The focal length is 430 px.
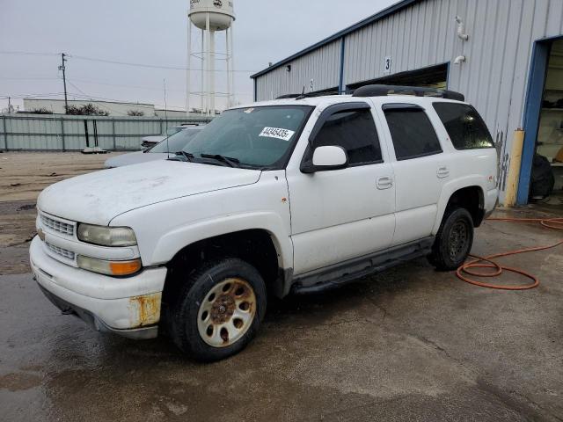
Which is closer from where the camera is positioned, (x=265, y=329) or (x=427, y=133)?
(x=265, y=329)

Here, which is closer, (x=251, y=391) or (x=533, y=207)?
(x=251, y=391)

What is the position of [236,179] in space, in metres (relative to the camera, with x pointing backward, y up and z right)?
(-3.08, 0.22, -0.32)

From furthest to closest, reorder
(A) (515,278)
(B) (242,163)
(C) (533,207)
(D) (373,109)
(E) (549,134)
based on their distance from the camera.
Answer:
(E) (549,134), (C) (533,207), (A) (515,278), (D) (373,109), (B) (242,163)

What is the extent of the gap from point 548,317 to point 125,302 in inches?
144

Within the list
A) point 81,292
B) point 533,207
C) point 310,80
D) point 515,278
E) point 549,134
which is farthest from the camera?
point 310,80

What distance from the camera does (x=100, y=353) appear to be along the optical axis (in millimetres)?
3312

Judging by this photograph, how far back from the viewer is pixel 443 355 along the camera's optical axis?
10.7 ft

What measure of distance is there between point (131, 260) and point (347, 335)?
74.0 inches

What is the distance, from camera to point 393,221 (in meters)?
4.07

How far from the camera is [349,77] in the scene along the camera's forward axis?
15.3 meters

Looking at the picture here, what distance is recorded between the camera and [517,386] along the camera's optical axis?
9.40ft

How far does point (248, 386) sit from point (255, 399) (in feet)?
0.49

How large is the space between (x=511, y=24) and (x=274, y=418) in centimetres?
923

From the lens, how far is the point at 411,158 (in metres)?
4.23

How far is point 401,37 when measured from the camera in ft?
39.8

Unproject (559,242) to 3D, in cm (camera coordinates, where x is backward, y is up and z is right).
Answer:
(-645, -47, 415)

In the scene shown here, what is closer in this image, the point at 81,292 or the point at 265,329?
the point at 81,292

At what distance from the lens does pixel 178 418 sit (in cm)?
257

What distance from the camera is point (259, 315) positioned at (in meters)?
3.31

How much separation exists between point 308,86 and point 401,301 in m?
16.2

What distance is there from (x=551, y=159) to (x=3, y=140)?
106 feet

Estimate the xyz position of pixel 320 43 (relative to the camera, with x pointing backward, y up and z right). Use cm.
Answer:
(-1714, 666, 156)
